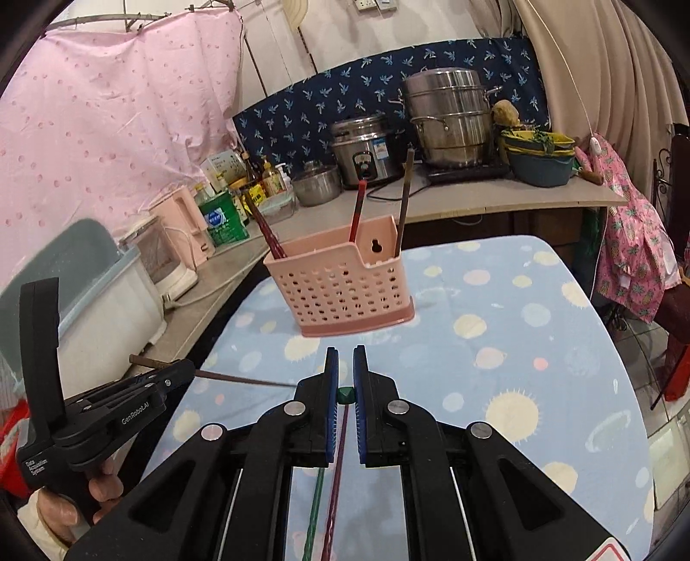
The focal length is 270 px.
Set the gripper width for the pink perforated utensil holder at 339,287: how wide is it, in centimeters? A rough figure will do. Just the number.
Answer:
18
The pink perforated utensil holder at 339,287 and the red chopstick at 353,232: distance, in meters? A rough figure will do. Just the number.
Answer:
0.08
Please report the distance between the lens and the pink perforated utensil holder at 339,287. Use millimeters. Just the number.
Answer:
365
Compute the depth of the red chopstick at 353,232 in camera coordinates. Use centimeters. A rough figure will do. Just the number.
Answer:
32
